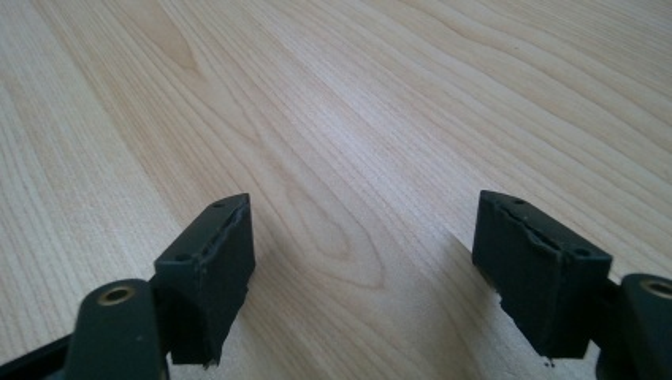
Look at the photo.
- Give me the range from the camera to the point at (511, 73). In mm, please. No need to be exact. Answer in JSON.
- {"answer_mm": 147}
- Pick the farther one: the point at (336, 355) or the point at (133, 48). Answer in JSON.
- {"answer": "point at (133, 48)"}
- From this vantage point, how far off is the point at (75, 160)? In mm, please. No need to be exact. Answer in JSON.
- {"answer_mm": 125}
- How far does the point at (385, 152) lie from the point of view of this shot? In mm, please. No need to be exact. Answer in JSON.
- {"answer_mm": 126}
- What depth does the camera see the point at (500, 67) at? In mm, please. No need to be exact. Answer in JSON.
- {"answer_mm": 149}
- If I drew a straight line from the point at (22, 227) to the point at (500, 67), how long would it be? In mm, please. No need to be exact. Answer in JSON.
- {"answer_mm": 189}
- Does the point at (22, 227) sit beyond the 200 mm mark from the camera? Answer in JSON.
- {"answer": false}
